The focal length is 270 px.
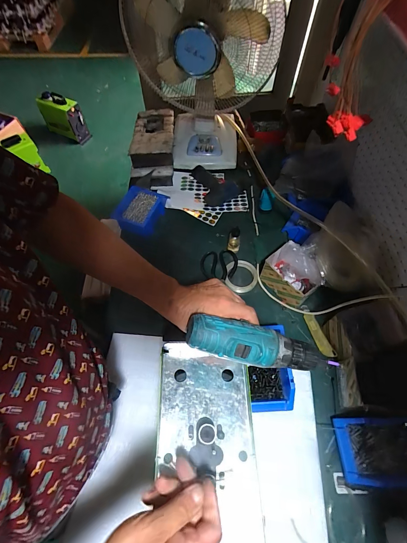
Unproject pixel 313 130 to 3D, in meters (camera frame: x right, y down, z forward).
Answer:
(0.378, -0.482, 0.934)

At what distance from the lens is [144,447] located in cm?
58.8

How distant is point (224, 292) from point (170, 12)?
650 mm

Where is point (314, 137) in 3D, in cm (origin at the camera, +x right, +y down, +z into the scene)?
(37.9, -45.8, 93.1)

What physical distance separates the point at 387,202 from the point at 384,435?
555 mm

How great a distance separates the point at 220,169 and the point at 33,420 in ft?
3.03

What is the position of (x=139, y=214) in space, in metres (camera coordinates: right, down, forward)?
(-0.199, -0.177, 0.850)

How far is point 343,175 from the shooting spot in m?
0.86

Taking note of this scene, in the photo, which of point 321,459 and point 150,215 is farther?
point 150,215

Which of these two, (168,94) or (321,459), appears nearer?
(321,459)

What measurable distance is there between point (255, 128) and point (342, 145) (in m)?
0.40

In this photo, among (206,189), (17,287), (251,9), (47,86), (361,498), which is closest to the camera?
(17,287)

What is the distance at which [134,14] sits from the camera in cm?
83.4

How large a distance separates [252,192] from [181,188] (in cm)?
25.4

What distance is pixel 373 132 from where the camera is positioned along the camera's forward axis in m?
0.75

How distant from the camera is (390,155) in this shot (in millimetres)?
687

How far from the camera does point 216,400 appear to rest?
0.42 m

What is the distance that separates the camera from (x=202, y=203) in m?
0.93

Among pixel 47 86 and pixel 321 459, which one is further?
pixel 47 86

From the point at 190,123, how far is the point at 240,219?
0.43 meters

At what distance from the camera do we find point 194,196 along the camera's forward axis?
0.95m

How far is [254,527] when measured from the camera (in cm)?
34.8

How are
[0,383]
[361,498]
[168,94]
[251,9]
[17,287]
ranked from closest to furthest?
1. [0,383]
2. [17,287]
3. [361,498]
4. [251,9]
5. [168,94]
